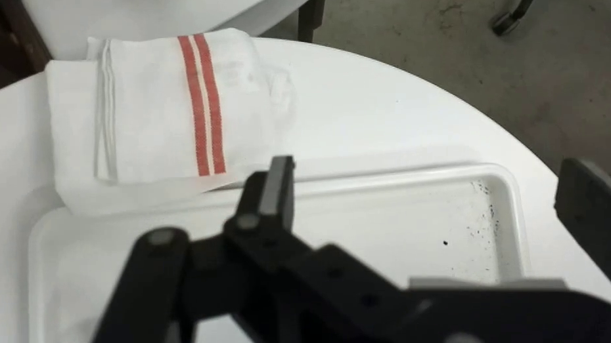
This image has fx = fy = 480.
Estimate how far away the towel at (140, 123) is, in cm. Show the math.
Real span ≈ 21.1 cm
Endpoints: (53, 130), (292, 111)
Span in the image = sqrt((292 - 53)^2 + (130 - 111)^2) = 240 px
Distance = focal length * real span / span in the image = 480 * 21.1 / 240 = 42.2 cm
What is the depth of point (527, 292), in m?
0.098
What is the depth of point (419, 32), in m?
1.433
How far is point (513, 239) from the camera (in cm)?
48.0
